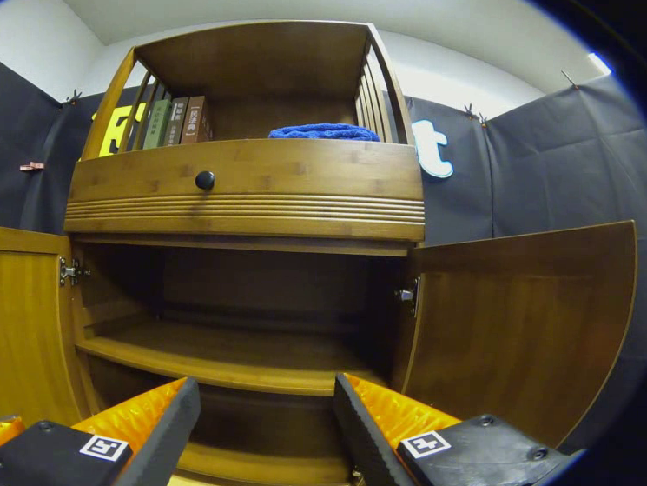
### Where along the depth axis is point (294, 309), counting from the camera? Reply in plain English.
The distance from the camera to point (294, 309) is 70.6 centimetres.

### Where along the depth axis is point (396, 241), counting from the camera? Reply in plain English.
The distance from the camera to point (396, 241) is 34.6 centimetres.

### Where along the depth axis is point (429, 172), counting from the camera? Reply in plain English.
The distance from the camera to point (429, 172) is 96.6 centimetres.

